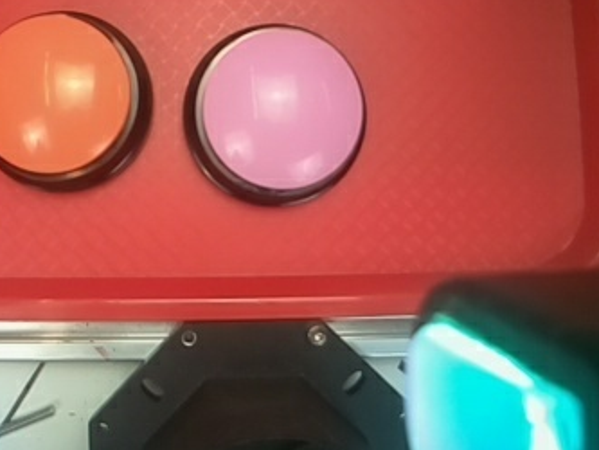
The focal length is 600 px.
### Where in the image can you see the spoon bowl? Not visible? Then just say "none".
none

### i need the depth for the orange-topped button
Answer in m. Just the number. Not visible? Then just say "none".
0.257

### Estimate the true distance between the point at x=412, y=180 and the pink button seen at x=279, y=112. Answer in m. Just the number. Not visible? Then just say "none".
0.080

